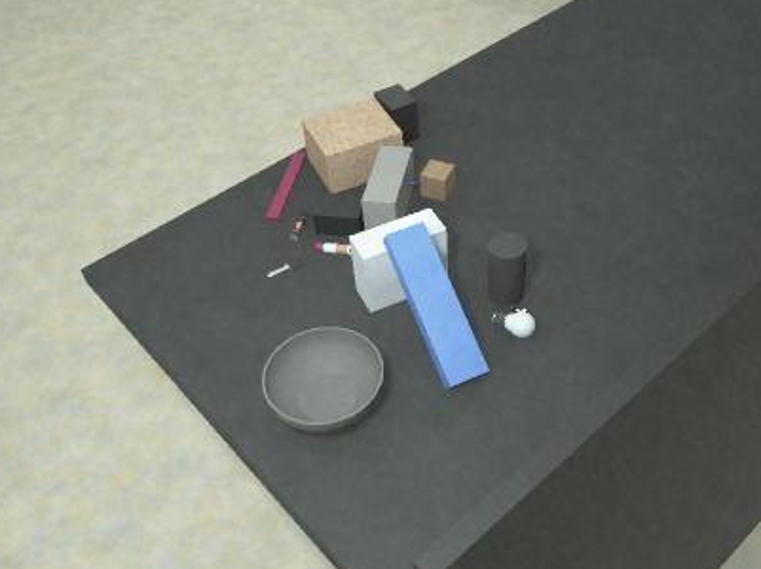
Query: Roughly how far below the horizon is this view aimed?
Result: 46°.
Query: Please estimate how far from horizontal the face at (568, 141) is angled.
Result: 0°.
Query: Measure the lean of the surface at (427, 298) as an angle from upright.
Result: 58°.
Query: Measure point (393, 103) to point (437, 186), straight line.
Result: 17.1 centimeters.
